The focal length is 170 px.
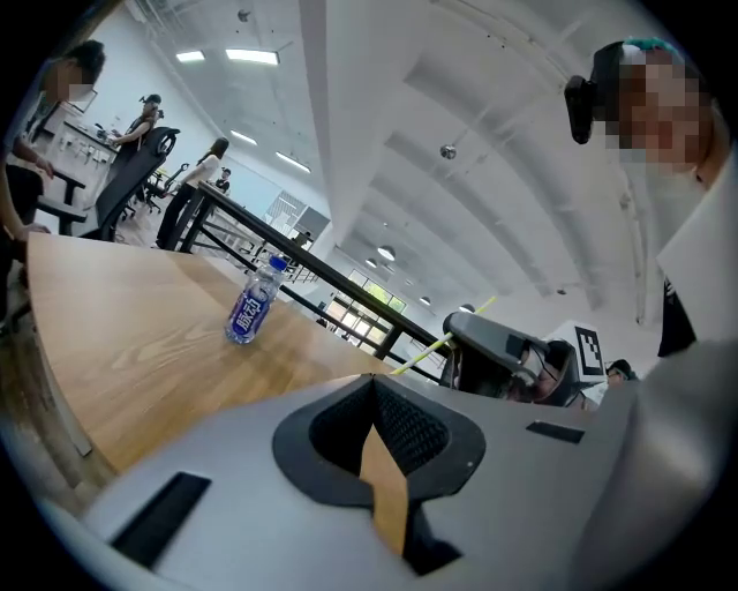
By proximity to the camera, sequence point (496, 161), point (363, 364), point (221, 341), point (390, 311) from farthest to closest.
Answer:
1. point (496, 161)
2. point (390, 311)
3. point (363, 364)
4. point (221, 341)

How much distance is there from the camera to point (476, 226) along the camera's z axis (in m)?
3.494

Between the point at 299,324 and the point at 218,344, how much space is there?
382mm

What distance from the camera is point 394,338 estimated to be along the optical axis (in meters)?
1.036

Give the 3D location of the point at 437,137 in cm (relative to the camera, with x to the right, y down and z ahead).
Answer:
(109.2, -251.7, 215.6)

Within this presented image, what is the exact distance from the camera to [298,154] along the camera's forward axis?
3728mm

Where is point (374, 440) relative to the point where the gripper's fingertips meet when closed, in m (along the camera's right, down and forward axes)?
(0.001, 0.269, 0.205)

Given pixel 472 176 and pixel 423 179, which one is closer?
pixel 472 176

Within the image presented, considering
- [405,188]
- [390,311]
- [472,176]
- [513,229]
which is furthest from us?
[405,188]

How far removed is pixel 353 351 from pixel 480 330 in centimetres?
69.1

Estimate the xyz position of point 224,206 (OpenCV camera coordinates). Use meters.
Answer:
(-0.856, -0.513, 0.782)

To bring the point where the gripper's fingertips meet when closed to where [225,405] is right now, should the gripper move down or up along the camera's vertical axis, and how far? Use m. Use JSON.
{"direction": "down", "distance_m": 0.113}

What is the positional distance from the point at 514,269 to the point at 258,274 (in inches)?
215.98

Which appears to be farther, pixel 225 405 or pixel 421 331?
pixel 421 331

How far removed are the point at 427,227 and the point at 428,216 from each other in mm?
418

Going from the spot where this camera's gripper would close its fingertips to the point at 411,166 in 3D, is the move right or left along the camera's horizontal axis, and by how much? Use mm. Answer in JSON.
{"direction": "right", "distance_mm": 819}

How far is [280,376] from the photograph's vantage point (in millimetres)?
334

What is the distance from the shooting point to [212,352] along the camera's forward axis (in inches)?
9.95

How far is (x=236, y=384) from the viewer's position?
0.773 ft

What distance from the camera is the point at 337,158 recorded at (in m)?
2.042

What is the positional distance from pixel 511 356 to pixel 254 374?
1.331 feet

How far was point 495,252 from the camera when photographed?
3.820 m

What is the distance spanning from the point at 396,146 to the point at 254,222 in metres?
3.290

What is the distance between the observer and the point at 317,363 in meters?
0.492

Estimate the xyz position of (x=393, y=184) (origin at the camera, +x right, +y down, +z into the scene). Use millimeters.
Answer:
(557, -2572, 3688)

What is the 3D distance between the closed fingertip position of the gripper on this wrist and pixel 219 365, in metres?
0.317

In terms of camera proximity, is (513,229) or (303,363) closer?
(303,363)
